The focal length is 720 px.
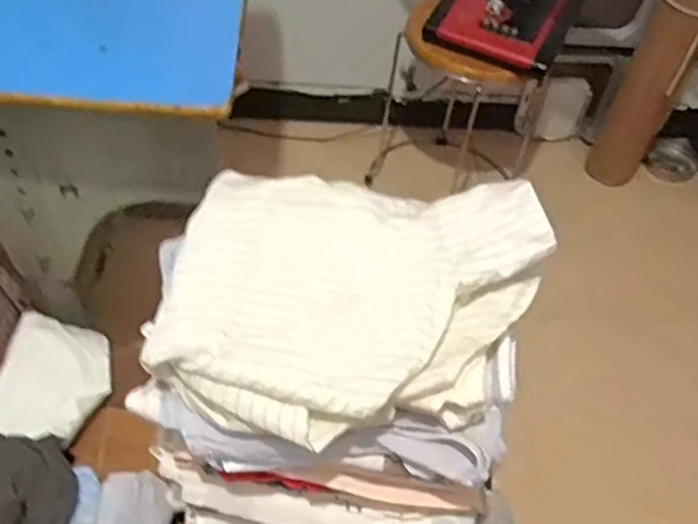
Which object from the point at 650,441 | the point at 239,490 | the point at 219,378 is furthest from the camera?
the point at 650,441

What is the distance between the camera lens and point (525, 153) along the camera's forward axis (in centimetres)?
195.3

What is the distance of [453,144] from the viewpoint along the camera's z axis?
77.43 inches

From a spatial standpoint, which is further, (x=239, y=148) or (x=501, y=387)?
(x=239, y=148)

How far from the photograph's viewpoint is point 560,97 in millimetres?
1936

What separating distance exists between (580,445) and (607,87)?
937 millimetres

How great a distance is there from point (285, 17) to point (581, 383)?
1115 millimetres

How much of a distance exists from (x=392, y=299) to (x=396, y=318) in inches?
0.75

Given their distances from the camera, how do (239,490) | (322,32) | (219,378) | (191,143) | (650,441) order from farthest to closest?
(322,32) > (650,441) > (191,143) > (239,490) > (219,378)

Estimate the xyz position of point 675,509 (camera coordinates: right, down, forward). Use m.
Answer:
(0.658, 0.498, 1.460)

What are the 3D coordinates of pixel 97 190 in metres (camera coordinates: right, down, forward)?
(-0.316, -0.090, 0.909)

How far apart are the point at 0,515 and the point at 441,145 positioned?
1.527 m

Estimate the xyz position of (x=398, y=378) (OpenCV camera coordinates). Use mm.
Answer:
(39, 91, 564)

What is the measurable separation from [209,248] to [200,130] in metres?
0.256

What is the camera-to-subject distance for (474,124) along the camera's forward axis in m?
1.928

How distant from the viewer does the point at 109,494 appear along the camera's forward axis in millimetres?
745

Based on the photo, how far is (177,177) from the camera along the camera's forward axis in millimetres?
896

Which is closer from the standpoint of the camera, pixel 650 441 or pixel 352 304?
pixel 352 304

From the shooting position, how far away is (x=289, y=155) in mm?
2003

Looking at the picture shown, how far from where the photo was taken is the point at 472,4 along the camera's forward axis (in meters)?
1.435

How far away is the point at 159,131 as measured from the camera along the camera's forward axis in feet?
2.780

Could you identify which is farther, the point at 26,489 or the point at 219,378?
the point at 26,489

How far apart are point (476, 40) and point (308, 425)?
1.029 metres
